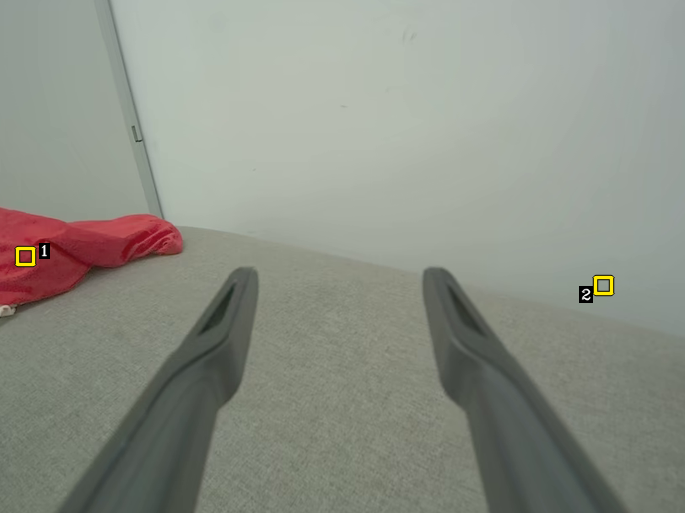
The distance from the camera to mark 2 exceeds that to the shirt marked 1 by 127 mm.
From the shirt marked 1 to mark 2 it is 678 mm.
